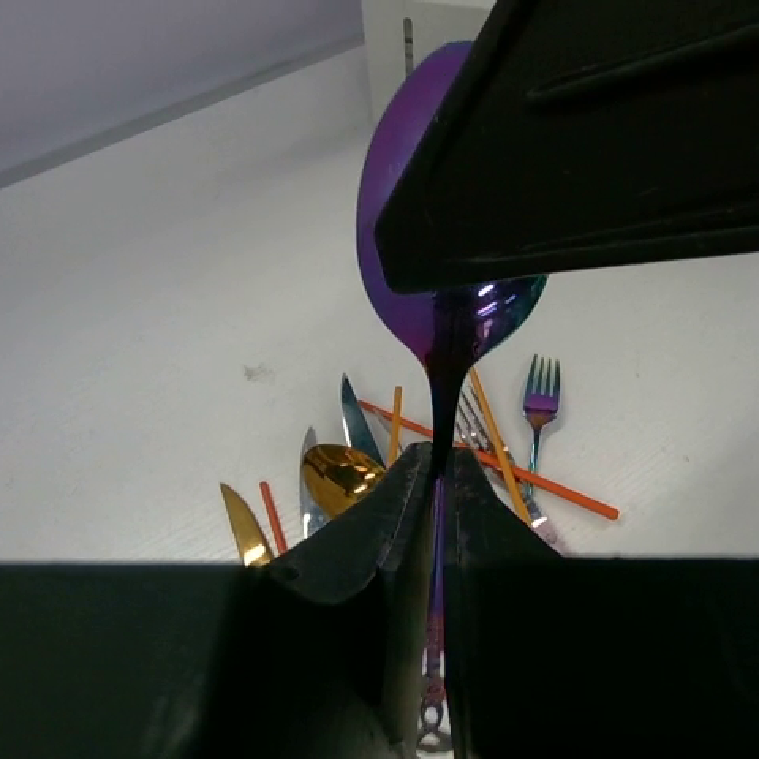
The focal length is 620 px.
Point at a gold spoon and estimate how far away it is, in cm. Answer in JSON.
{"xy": [339, 475], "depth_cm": 35.0}
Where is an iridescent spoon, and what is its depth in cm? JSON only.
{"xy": [456, 324], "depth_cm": 12.6}
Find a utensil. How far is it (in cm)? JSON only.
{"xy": [252, 544], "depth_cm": 38.2}
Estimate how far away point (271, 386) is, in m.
0.430
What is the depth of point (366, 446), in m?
0.391
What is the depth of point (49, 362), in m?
0.430
